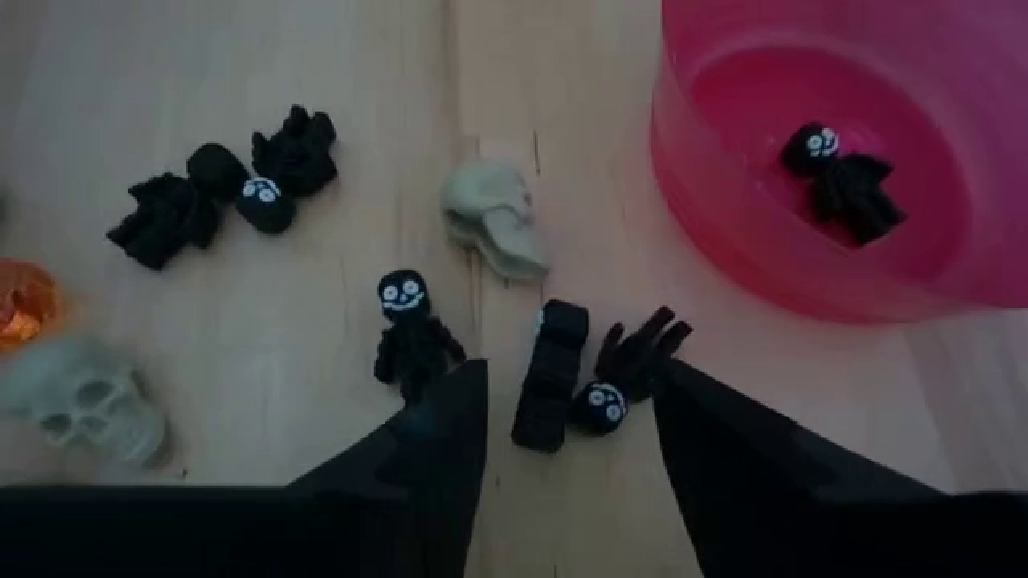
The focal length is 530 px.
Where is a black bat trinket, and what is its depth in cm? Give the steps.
Location: (587, 386)
Endpoints: (585, 432), (665, 306)
Size in the image = sqrt((665 - 585)^2 + (432 - 306)^2) = 149 px
True size: about 3.8 cm
Distance from the camera = focal length * true size / size in the image = 530 * 3.8 / 149 = 13.5 cm
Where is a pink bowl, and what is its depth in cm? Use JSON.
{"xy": [836, 161], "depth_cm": 13.8}
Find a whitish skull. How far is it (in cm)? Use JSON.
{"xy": [500, 217], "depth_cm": 12.6}
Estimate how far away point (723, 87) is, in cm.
16.1
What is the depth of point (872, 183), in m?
0.136
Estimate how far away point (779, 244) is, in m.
0.106
